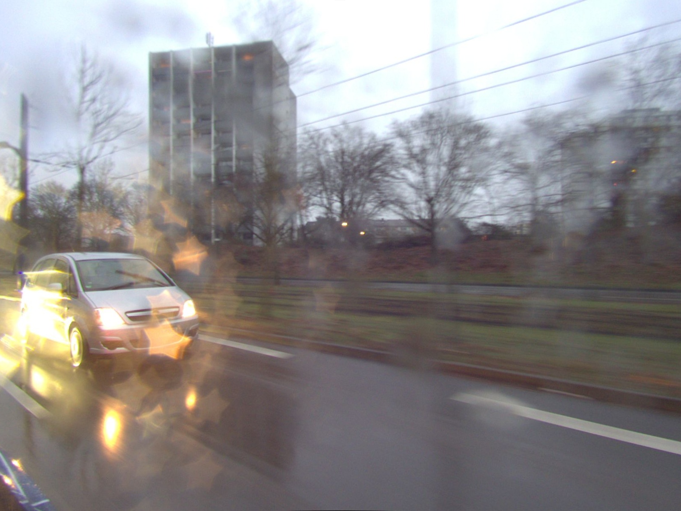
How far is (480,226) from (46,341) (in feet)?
101

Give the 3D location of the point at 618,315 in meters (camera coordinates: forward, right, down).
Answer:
(9.79, 6.44, 1.34)

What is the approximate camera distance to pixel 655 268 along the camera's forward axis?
72.2 feet

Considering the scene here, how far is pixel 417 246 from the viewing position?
34.4 m

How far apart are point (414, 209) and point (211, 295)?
691 inches

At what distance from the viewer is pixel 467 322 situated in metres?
8.95

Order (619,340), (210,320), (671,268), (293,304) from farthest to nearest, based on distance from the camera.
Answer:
(671,268) → (293,304) → (210,320) → (619,340)

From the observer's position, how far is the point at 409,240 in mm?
34204

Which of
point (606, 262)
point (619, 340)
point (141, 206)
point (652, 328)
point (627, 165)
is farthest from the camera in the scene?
point (141, 206)

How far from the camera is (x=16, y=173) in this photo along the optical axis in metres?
20.7

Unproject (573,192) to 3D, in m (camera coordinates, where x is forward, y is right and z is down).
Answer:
(32.08, 17.68, -4.64)

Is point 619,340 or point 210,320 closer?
point 619,340

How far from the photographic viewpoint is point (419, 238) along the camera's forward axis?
34500 mm

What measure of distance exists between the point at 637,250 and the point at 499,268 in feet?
24.6

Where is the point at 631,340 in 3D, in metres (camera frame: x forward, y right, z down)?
(6.58, 4.53, 1.29)

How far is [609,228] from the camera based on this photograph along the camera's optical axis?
27361 millimetres

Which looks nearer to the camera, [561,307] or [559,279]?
[561,307]

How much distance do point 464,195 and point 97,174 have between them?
2949 cm

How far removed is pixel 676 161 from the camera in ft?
73.2

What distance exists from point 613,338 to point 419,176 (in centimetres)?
2443

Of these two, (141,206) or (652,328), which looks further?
(141,206)

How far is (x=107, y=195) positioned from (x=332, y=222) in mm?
21041

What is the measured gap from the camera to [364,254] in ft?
115
